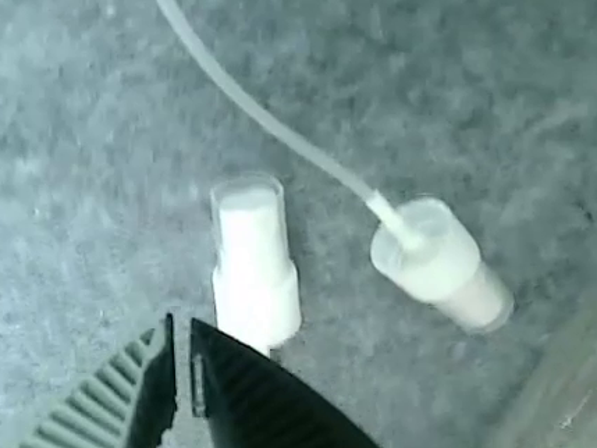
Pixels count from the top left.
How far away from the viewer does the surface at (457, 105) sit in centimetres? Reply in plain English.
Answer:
Looking through the camera, the surface at (457, 105) is about 15.5 centimetres away.
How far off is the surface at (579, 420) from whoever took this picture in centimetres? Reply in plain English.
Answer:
The surface at (579, 420) appears at a camera distance of 22.9 centimetres.
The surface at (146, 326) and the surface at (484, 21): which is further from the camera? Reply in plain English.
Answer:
From the camera's viewpoint, the farther of the surface at (146, 326) and the surface at (484, 21) is the surface at (146, 326).
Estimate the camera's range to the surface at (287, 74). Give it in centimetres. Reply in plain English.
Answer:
Looking through the camera, the surface at (287, 74) is about 14.5 centimetres away.
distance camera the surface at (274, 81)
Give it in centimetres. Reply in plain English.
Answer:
The surface at (274, 81) is at a depth of 14.5 centimetres.
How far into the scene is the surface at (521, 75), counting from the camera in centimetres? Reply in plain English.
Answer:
Relative to the camera, the surface at (521, 75) sits at a depth of 15.4 centimetres.
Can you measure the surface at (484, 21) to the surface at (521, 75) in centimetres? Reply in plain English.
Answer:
The distance separating the surface at (484, 21) and the surface at (521, 75) is roughly 1.7 centimetres.
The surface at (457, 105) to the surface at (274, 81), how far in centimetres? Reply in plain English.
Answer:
The direct distance between the surface at (457, 105) and the surface at (274, 81) works out to 4.4 centimetres.
